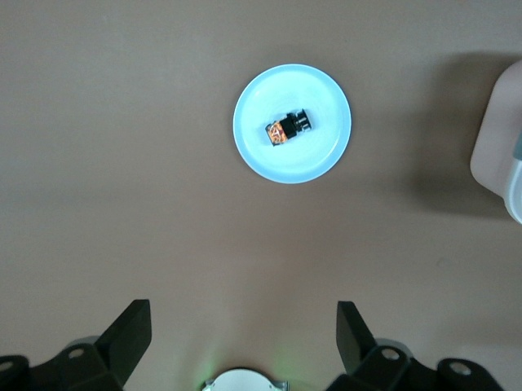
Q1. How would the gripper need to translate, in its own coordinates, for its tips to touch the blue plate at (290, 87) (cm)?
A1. right: 5.2 centimeters, up: 20.6 centimeters and forward: 34.4 centimeters

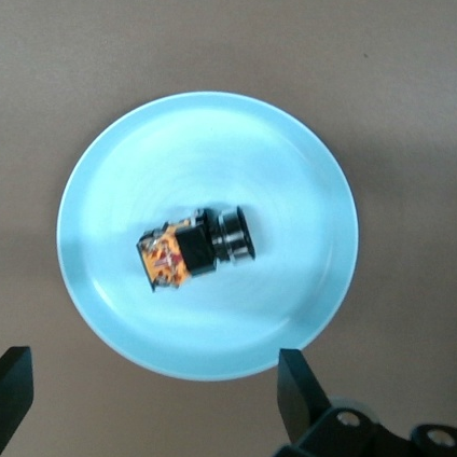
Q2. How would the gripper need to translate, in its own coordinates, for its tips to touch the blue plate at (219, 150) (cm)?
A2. right: 3.3 centimeters, up: 9.3 centimeters and forward: 10.0 centimeters

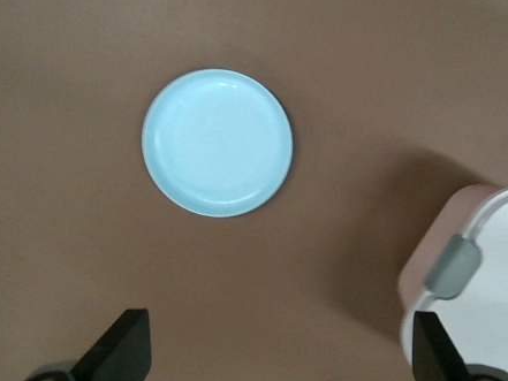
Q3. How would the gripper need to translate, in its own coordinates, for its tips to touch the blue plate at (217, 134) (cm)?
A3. left: 10.7 centimeters, up: 6.9 centimeters and forward: 41.0 centimeters

